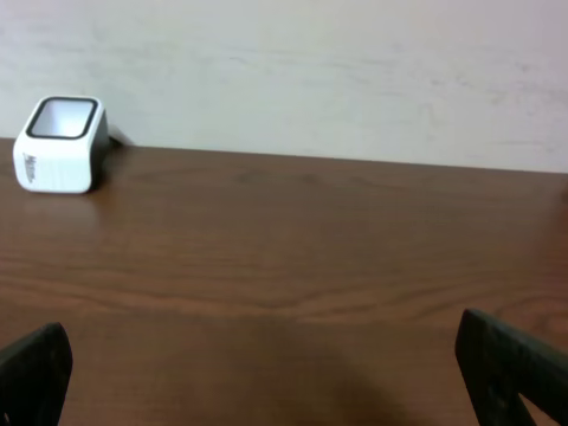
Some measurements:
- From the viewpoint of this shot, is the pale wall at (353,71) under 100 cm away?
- yes
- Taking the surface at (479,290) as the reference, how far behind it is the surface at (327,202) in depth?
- around 11.6 cm
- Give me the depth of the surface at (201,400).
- around 25.2 cm
